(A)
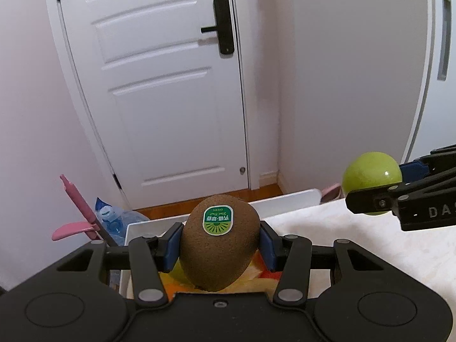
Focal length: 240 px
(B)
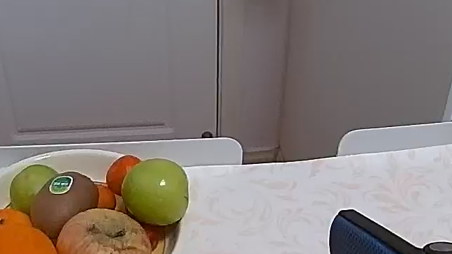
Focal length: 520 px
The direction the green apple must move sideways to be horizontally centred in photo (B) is right.
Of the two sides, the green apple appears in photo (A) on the right.
